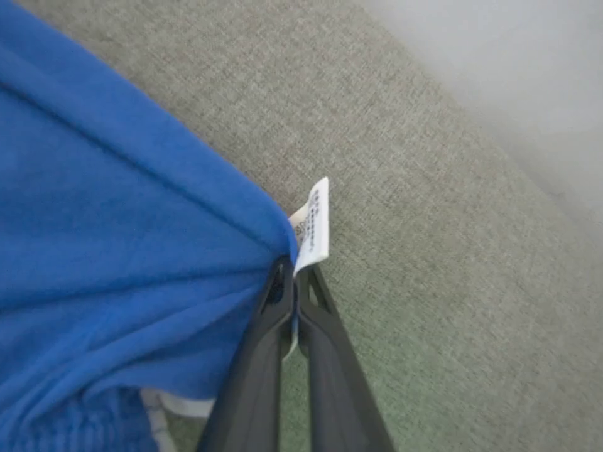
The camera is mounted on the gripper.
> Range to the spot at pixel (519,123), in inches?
It's about 8.4 in away.
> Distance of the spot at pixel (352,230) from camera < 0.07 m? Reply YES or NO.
NO
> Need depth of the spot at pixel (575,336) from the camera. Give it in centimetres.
It's roughly 16.5 cm from the lens.
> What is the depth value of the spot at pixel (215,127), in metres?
Close to 0.118 m.
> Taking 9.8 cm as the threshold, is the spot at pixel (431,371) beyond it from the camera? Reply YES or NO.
YES
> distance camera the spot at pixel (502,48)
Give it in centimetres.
That's 18.0 cm.
